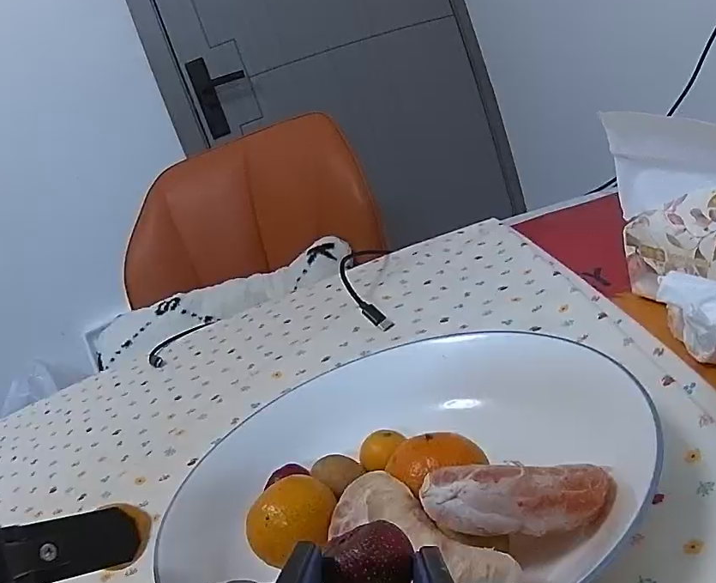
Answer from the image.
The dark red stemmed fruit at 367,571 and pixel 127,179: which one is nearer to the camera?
the dark red stemmed fruit at 367,571
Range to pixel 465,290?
49 cm
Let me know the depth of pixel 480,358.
31 cm
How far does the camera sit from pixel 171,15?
162 cm
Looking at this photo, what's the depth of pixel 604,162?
132 cm
